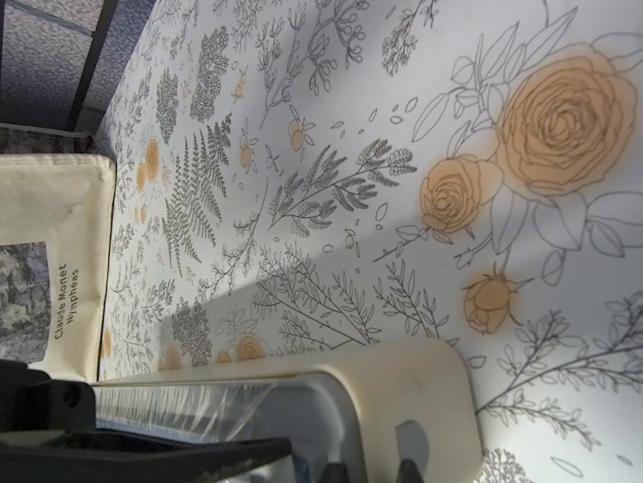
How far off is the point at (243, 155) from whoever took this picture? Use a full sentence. The point at (243, 155) is at a depth of 262 millimetres.
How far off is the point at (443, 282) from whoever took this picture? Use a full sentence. The point at (443, 282) is at a depth of 137 millimetres.
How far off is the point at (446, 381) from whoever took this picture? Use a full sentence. The point at (446, 381) is at a depth of 118 millimetres.
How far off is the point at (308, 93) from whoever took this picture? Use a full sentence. The point at (308, 93) is at a depth of 207 millimetres.
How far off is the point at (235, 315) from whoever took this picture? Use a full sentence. The point at (235, 315) is at a depth of 267 millimetres.
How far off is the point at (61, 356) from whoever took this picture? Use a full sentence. The point at (61, 356) is at a depth of 568 millimetres.
